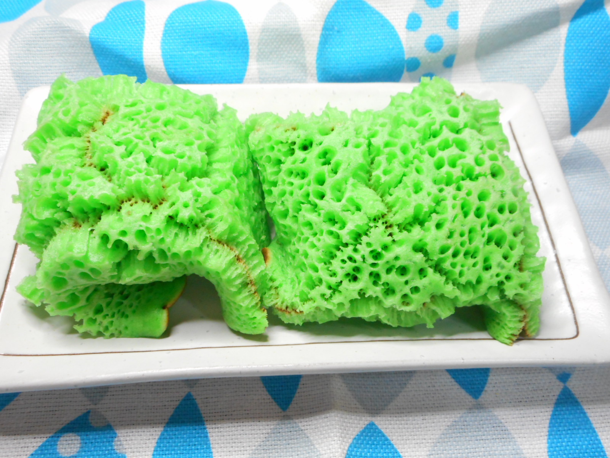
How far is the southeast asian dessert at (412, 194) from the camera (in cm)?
22.0
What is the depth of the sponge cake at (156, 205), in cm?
21.6
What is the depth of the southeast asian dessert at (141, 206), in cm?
21.6
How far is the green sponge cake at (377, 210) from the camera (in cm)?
22.0
